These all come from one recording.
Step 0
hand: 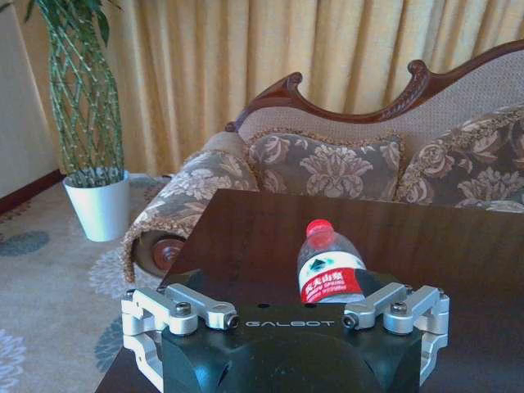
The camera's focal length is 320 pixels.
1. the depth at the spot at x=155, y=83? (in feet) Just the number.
7.1
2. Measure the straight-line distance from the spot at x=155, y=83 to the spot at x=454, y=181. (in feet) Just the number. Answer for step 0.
6.1
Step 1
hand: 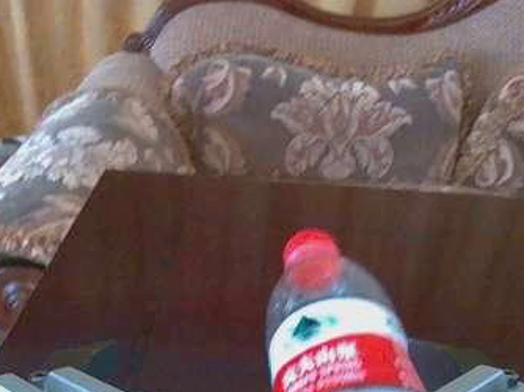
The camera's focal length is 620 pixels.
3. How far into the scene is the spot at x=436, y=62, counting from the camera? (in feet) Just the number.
4.9
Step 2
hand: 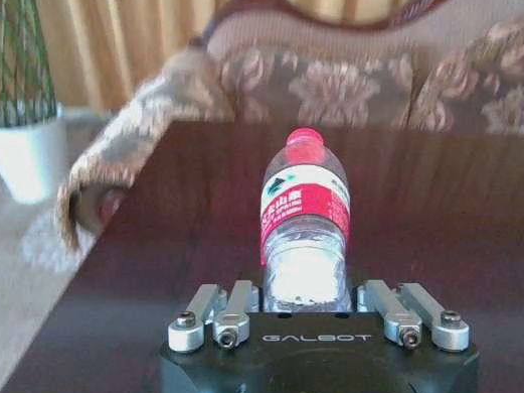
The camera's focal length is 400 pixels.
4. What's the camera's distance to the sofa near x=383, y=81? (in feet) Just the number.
4.4
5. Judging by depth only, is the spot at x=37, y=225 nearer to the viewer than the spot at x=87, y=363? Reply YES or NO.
NO.
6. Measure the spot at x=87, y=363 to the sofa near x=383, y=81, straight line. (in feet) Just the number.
4.4
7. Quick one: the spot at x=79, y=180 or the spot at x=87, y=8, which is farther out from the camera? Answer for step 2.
spot at x=87, y=8
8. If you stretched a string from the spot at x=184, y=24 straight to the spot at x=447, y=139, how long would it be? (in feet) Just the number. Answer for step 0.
5.4
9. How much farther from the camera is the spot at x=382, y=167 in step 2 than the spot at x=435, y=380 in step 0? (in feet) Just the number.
0.5
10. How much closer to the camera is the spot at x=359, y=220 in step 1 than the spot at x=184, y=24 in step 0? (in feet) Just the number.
4.9
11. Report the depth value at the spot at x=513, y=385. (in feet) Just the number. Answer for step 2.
0.7
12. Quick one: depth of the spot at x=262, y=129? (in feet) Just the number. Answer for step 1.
4.6
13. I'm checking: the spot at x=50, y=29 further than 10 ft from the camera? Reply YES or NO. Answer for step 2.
NO.
